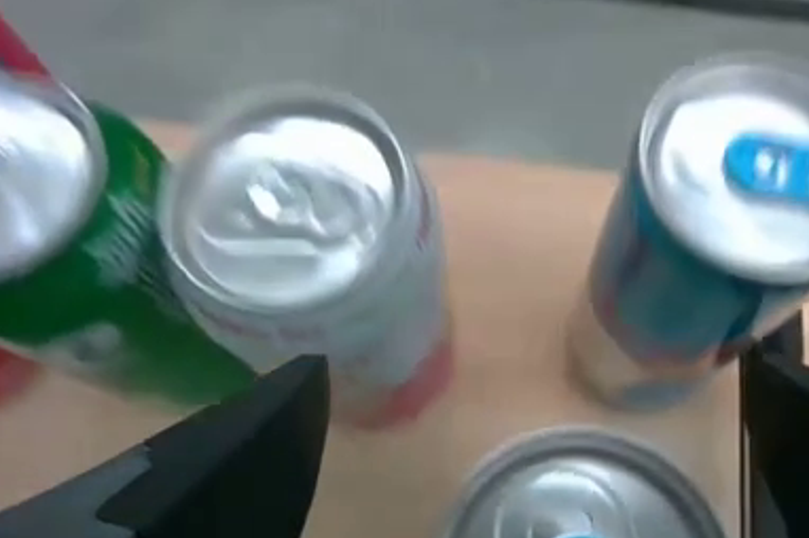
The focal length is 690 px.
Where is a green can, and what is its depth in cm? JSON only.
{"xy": [5, 174], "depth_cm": 14.9}
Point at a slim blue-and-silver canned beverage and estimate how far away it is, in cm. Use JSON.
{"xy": [752, 200], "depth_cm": 13.7}
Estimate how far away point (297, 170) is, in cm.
15.3
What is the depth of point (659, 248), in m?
0.143
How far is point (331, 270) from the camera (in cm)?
14.5
